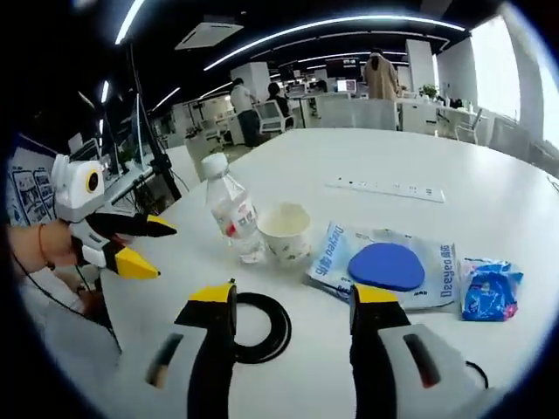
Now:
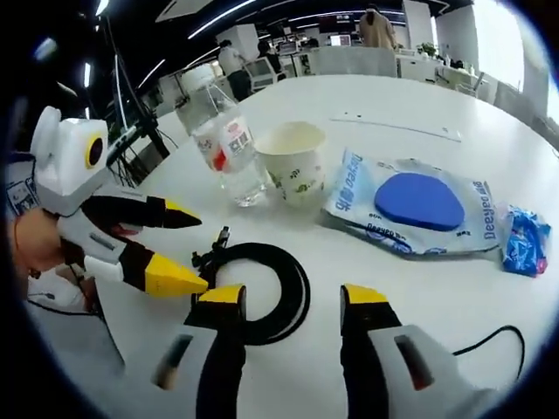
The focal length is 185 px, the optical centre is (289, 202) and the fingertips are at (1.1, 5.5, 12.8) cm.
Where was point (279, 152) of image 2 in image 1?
[274, 234]
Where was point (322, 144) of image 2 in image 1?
[308, 228]
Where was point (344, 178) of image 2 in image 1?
[325, 249]
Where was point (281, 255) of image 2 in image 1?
[272, 303]
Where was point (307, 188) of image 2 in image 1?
[295, 257]
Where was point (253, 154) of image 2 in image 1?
[256, 228]
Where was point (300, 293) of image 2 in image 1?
[283, 331]
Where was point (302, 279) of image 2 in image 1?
[286, 322]
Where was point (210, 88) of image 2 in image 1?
[225, 177]
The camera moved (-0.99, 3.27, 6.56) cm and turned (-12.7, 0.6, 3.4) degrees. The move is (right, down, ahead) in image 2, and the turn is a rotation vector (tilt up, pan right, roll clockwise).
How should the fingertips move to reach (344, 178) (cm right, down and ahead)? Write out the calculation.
Same point in image 1: (325, 249)
Lens distortion: too large to triangulate
Estimated depth ≈ 19.4 cm
Right of the camera ≈ 6.0 cm
Down from the camera ≈ -2.6 cm
Offset = (right, down, depth) − fingertips = (6.0, -2.6, 19.4) − (1.1, 5.5, 12.8) = (4.9, -8.1, 6.6) cm
Is that point where the fingertips would close? no
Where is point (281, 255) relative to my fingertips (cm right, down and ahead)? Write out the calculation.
Same point in image 1: (272, 303)
Lens distortion: too large to triangulate
Estimated depth ≈ 17.0 cm
Right of the camera = (x − centre x) × depth / focal length = (281 − 289) × 17.0 / 185 = -0.7 cm
Down from the camera = (y − centre y) × depth / focal length = (255 − 202) × 17.0 / 185 = 4.9 cm
Offset = (right, down, depth) − fingertips = (-0.7, 4.9, 17.0) − (1.1, 5.5, 12.8) = (-1.8, -0.6, 4.2) cm
Is that point where the fingertips would close? no
